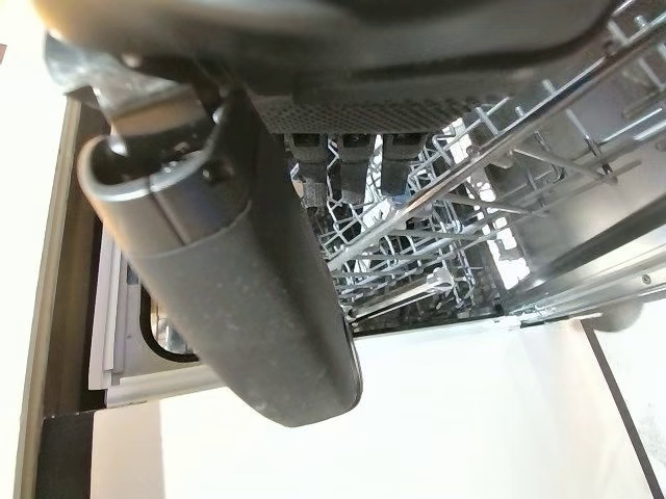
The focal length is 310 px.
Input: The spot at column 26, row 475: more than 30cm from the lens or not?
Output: Nope.
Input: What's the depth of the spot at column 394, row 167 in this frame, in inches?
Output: Maybe 5.4in.
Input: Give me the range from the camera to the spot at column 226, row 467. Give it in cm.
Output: Roughly 20.3cm.
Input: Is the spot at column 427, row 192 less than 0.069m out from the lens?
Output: Nope.
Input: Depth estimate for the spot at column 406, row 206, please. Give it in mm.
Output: Estimated at 159mm.
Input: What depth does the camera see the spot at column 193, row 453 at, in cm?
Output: It's 19.5cm away.
